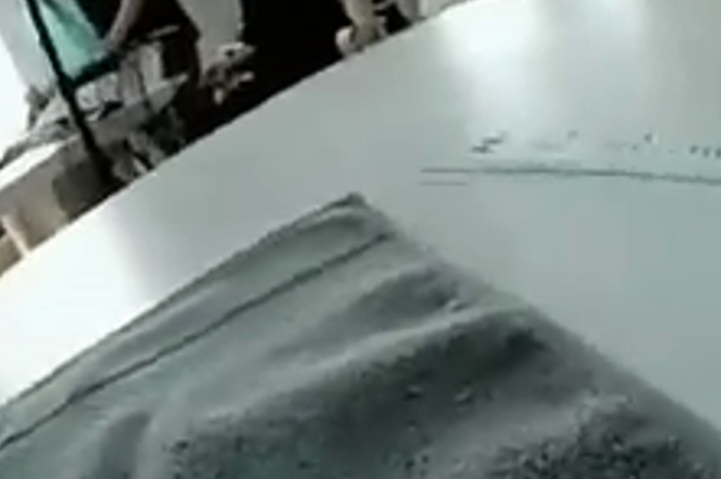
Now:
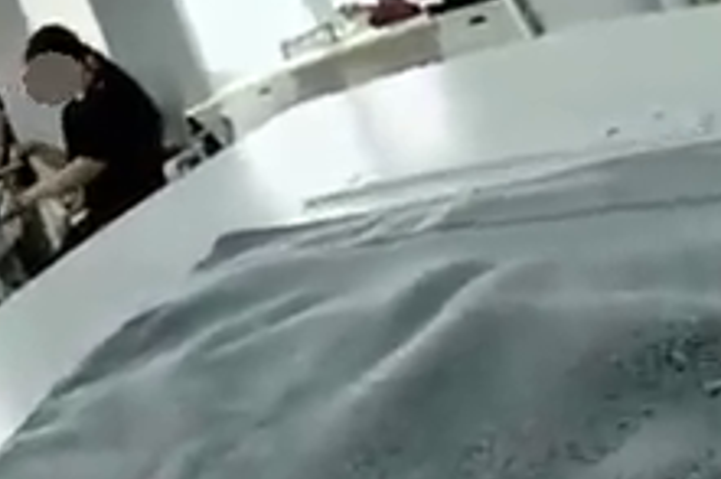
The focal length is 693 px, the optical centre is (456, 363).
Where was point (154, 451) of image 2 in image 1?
out of view
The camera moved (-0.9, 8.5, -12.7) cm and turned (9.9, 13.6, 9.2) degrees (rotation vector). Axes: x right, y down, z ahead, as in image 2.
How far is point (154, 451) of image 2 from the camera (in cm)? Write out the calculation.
In image 1: out of view, so can't triangulate
Depth by eye ~ 23.2 cm
